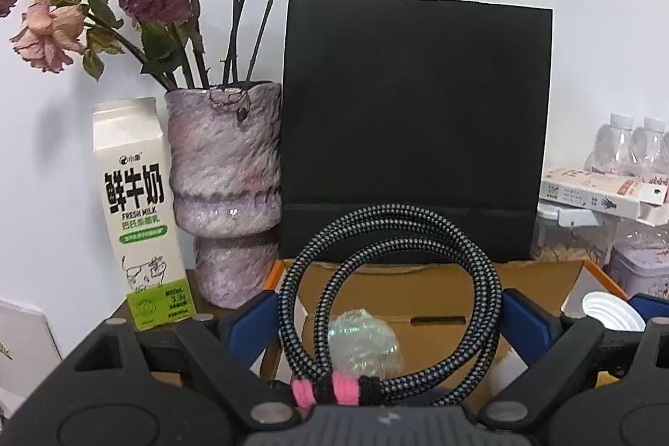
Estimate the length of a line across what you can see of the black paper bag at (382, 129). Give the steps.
True size ≈ 24.9 cm
Opposite edges: (282, 125), (545, 137)
Size in the image = √((545 - 282)² + (137 - 125)²) = 263 px
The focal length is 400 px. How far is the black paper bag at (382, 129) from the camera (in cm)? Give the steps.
Depth = focal length × true size / size in the image = 400 × 24.9 / 263 = 37.9 cm
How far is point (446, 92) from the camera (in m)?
0.356
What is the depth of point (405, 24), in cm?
34.2
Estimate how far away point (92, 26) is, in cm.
26.0
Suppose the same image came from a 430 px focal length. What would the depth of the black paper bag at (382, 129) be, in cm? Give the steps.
Depth = focal length × true size / size in the image = 430 × 24.9 / 263 = 40.7 cm
